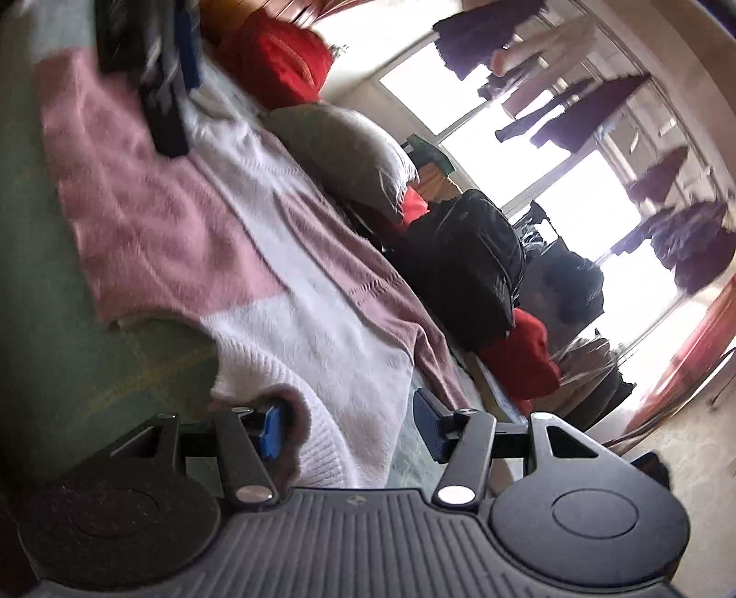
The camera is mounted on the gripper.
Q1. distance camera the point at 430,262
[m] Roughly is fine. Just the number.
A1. 0.7

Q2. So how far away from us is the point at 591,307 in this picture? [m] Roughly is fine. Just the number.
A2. 1.6

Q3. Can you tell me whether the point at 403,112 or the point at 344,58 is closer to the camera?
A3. point at 344,58

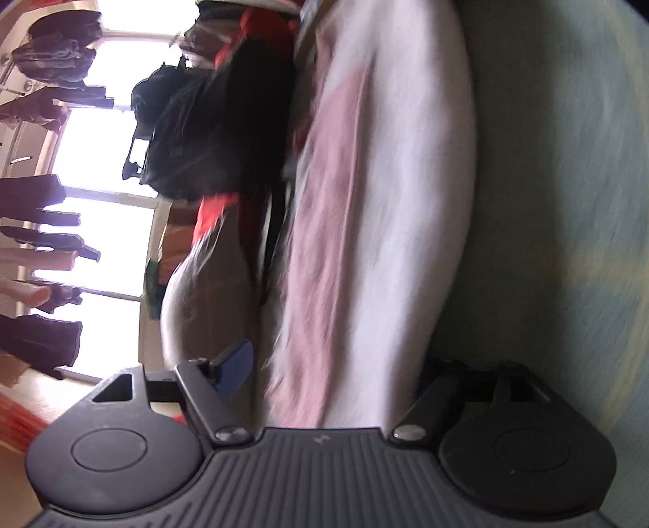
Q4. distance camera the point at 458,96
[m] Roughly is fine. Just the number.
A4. 0.1

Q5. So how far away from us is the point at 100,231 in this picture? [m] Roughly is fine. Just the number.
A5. 2.0

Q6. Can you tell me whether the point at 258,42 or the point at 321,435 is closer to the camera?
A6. point at 321,435

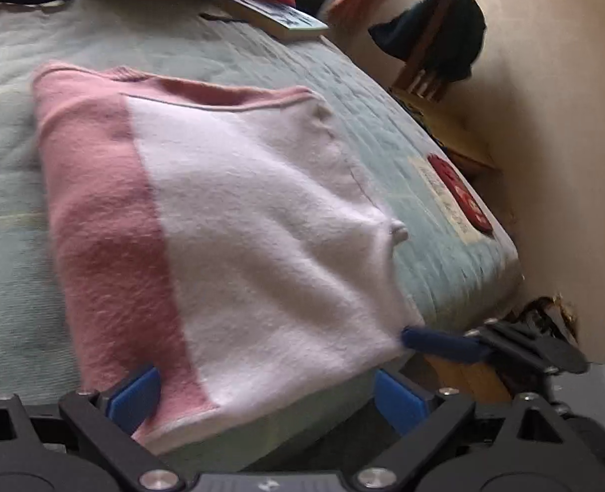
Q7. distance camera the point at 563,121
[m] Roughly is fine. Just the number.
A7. 1.2

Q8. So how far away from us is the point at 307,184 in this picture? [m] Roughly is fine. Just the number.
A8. 0.3

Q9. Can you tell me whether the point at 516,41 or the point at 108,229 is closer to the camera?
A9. point at 108,229

